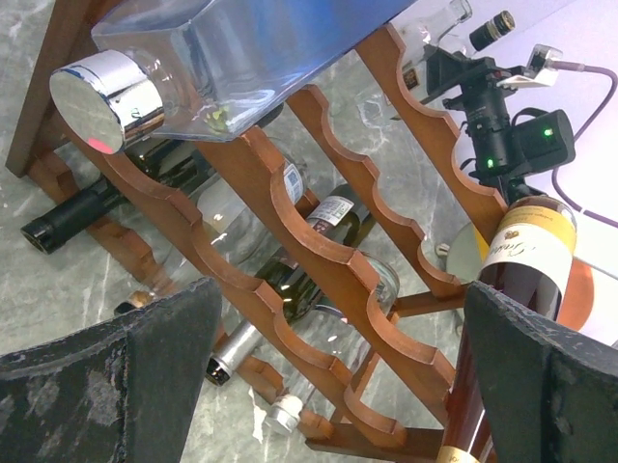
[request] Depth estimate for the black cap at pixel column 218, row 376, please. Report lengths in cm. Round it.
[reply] 40
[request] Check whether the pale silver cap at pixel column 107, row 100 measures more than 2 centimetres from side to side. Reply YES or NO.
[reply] YES
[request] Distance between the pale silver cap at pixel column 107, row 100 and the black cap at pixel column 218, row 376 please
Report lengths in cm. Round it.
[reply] 32
